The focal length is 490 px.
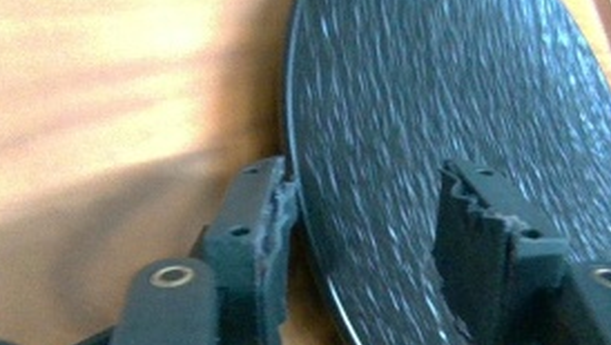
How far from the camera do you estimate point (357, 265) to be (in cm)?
13.0

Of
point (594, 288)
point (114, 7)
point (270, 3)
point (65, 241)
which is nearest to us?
point (594, 288)

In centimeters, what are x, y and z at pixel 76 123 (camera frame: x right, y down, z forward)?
(-5.2, -1.1, 11.1)

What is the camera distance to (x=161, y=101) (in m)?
0.125

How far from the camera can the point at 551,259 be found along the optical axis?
7.1cm

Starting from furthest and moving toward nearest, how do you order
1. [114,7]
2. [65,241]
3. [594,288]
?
1. [114,7]
2. [65,241]
3. [594,288]

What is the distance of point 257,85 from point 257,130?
1.4cm

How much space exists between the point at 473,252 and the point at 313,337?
0.061m

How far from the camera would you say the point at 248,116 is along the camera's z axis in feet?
0.452

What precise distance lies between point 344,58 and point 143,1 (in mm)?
59

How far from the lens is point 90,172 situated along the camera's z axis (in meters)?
0.110

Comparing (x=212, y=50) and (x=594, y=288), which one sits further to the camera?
(x=212, y=50)

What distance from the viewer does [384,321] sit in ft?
0.468

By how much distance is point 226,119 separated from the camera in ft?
0.440

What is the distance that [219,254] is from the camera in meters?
0.074

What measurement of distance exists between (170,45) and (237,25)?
0.023 metres

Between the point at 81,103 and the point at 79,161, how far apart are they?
0.046 feet

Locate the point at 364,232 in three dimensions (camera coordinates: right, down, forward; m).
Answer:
(0.017, 0.017, 0.136)

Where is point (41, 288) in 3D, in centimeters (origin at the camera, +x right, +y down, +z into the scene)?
(-5.4, 2.4, 9.9)

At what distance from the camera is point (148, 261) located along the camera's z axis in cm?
11.3

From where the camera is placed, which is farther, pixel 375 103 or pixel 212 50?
pixel 375 103

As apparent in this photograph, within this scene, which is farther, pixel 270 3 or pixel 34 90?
pixel 270 3
